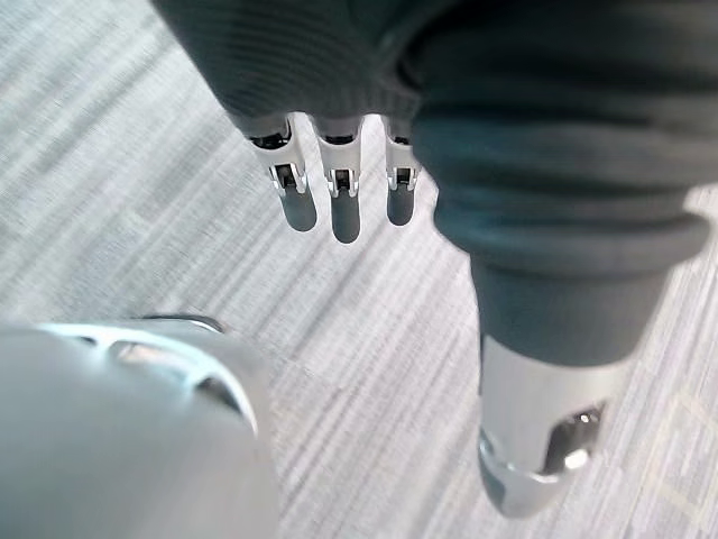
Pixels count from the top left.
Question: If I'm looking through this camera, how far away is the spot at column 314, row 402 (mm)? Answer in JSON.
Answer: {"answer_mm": 530}

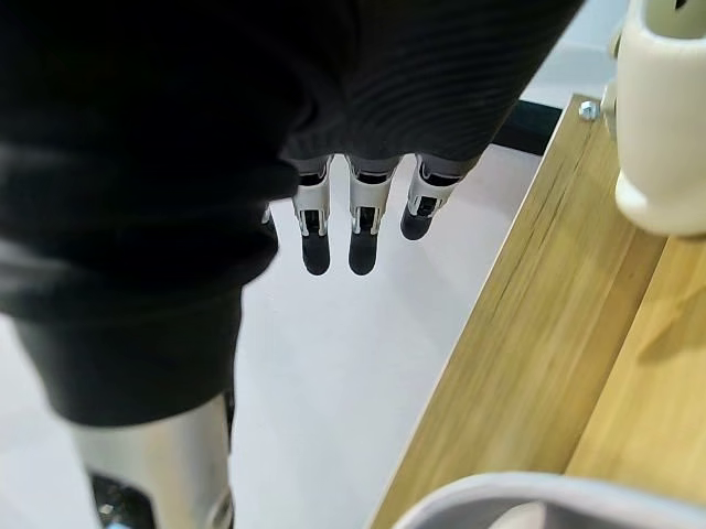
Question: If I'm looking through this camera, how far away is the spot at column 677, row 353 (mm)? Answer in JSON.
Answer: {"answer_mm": 116}

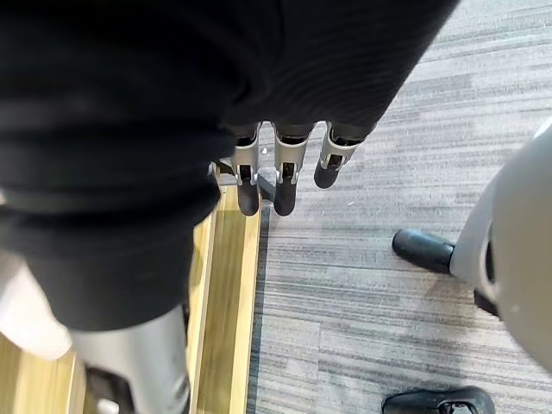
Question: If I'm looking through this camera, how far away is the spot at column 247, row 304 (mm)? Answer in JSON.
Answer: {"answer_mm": 526}

